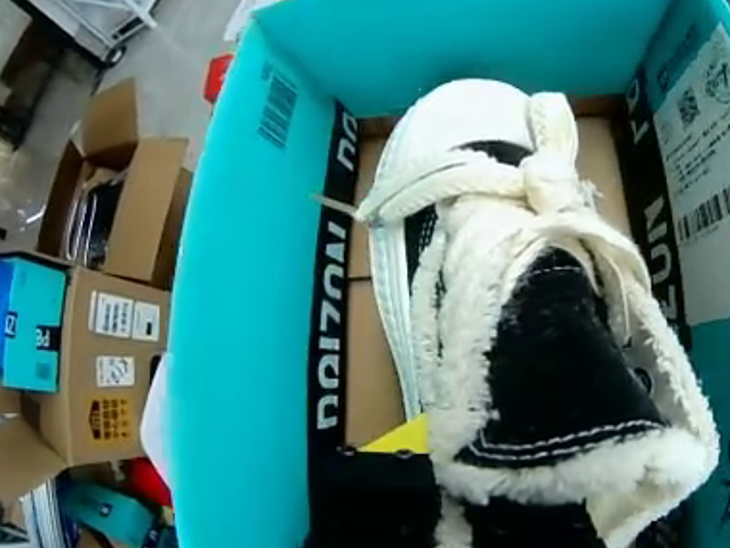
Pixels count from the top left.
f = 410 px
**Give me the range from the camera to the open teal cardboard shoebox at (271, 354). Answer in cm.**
18.3 cm

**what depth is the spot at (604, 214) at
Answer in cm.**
21.3 cm

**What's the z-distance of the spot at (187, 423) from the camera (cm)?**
13.3 cm

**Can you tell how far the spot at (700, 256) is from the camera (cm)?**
12.8 cm

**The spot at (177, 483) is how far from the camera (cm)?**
12.3 cm

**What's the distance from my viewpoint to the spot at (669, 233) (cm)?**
15.5 cm

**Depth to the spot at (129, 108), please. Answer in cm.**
116.2 cm

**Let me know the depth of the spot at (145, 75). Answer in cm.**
200.2 cm

